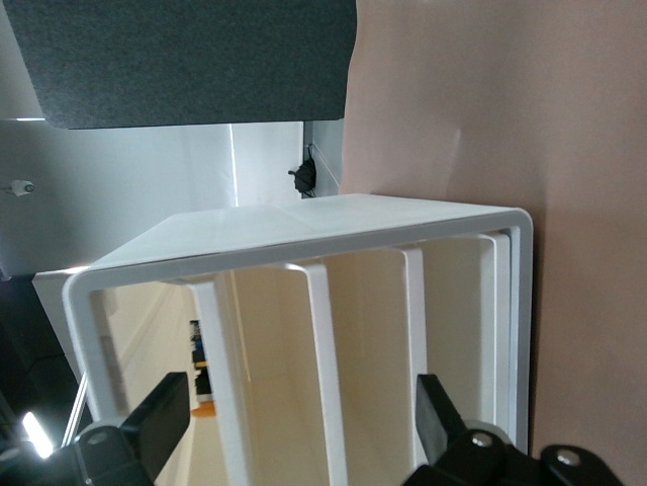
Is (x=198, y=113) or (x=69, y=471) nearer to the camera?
(x=69, y=471)

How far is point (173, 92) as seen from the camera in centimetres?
243.6

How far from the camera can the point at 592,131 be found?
0.744 feet

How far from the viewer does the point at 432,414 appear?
12.8 cm

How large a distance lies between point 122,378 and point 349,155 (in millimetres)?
512

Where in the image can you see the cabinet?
(302,227)

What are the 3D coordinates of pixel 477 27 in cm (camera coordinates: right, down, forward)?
(12.3, -17.9, 31.6)

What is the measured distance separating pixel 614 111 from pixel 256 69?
2583 millimetres

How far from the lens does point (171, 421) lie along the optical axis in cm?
13.4

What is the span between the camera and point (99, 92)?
91.98 inches

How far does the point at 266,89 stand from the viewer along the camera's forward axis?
2.564 m

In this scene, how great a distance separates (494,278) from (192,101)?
102.32 inches

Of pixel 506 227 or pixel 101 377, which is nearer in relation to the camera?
pixel 101 377

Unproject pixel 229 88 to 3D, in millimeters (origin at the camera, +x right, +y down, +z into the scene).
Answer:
(-622, -1019, 2508)

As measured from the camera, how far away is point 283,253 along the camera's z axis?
9.05 inches

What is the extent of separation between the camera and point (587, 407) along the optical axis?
0.817 feet

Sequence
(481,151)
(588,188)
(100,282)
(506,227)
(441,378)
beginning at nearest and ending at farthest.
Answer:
1. (100,282)
2. (588,188)
3. (506,227)
4. (481,151)
5. (441,378)

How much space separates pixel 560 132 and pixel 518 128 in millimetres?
39
